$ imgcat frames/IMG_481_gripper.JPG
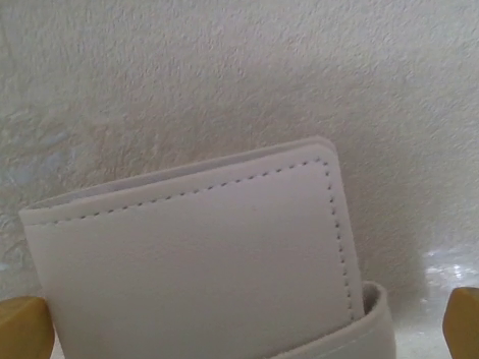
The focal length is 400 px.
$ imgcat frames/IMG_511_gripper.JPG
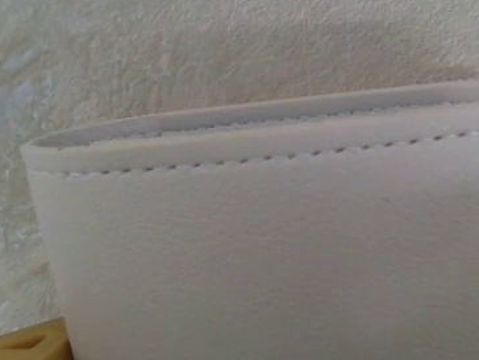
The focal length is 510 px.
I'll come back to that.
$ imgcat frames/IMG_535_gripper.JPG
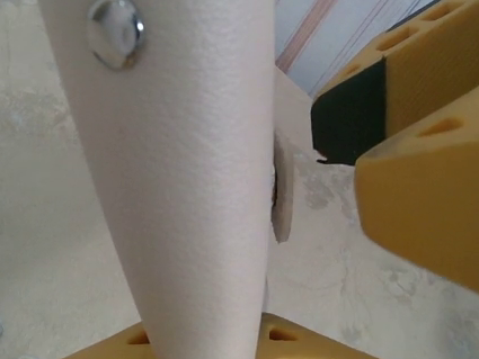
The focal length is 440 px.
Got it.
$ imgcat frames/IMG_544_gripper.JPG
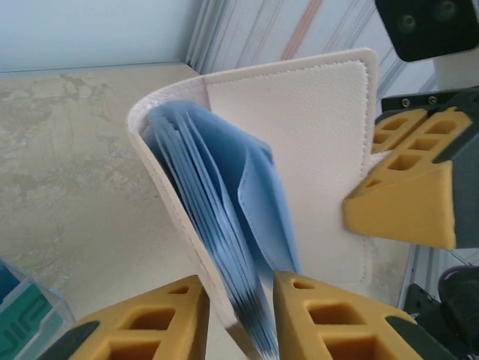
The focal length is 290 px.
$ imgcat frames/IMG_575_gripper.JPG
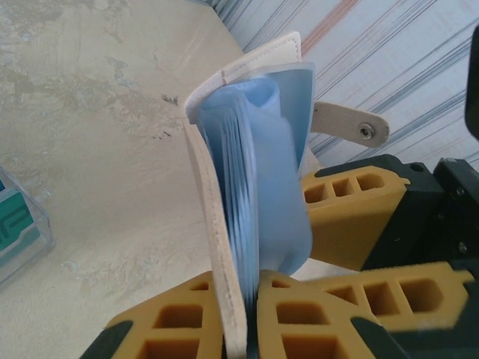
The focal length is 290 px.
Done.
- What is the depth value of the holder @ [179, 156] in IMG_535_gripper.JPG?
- About 1.7 inches
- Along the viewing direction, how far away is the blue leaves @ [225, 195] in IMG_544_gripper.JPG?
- About 3.0 inches
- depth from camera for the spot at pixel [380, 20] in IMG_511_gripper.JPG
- About 3.2 inches
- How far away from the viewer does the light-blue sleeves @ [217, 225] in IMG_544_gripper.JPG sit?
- About 3.0 inches
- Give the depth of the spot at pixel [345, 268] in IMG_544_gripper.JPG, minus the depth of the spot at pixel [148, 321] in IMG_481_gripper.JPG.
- 1.7 inches
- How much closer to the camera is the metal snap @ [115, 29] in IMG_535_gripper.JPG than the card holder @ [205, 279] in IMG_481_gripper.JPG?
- 1.6 inches
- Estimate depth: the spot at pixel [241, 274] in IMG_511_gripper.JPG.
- About 2.6 inches
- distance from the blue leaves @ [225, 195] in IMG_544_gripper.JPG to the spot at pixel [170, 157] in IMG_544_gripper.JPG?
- About 0.7 inches
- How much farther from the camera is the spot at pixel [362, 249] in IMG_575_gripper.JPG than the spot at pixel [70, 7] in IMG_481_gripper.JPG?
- 1.8 inches
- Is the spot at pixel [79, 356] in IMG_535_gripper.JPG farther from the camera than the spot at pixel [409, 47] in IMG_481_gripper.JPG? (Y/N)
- N
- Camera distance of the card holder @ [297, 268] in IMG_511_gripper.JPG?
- About 2.6 inches
